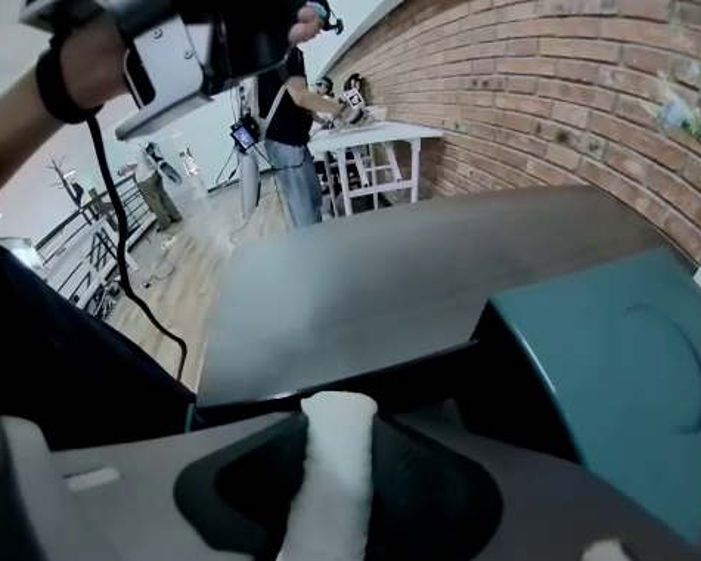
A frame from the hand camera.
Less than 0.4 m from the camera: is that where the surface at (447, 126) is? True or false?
false
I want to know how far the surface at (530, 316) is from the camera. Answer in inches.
approximately 3.2 in
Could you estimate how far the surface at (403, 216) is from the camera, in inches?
approximately 12.4 in
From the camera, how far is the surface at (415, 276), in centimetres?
approximately 22.2 cm
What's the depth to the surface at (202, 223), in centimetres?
approximately 251.4 cm
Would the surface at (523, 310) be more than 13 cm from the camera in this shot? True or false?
false
